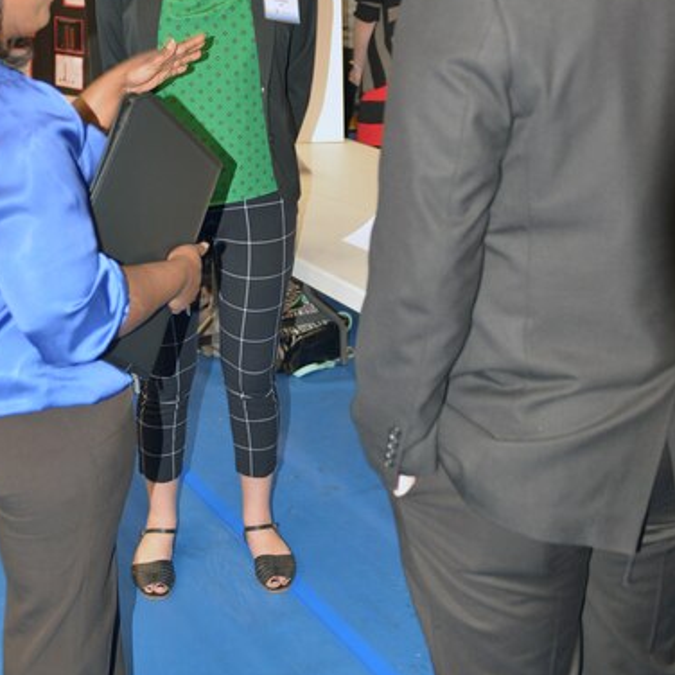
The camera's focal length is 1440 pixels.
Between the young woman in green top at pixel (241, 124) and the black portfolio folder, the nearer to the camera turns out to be the black portfolio folder.
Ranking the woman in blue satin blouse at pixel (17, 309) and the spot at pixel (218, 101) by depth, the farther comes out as the spot at pixel (218, 101).
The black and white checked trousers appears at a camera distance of 11.1 ft.
